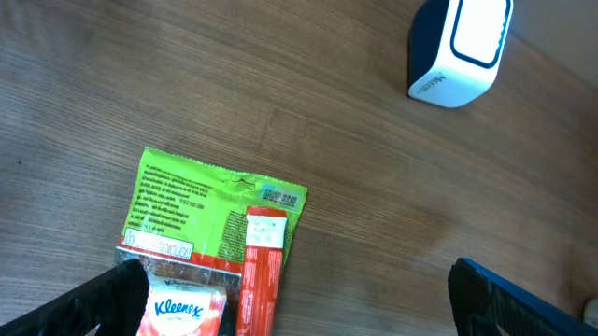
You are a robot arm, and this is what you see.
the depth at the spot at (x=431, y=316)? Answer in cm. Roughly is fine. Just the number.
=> 33
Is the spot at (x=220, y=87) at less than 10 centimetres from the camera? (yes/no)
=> No
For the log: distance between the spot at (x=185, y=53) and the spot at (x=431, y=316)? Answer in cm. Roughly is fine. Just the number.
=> 37
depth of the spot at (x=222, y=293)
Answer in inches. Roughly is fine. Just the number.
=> 8
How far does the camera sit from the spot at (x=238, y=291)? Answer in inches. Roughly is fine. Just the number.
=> 9
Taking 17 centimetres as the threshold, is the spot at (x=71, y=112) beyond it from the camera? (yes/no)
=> Yes
